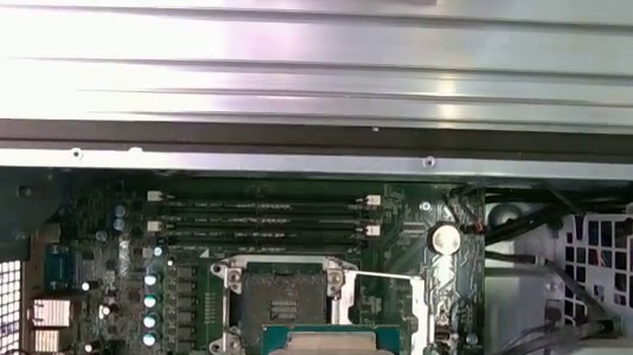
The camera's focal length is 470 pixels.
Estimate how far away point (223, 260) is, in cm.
32.8
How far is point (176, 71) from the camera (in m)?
0.35
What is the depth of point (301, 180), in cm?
33.2
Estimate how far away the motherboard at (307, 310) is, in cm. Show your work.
Physical size ≈ 28.5 cm
Edges: (70, 310), (483, 310)
Apparent size = 483 - 70 = 413 px
Distance = focal length × physical size / apparent size = 470 × 28.5 / 413 = 32.4 cm
